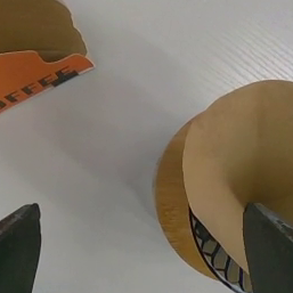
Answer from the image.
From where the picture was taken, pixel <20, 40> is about 31.5 centimeters away.
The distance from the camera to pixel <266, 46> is 40.2 centimeters.
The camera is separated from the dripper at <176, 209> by 29.2 centimeters.
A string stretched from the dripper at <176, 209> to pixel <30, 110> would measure 17.8 centimeters.
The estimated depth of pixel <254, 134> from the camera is 20.8 centimeters.
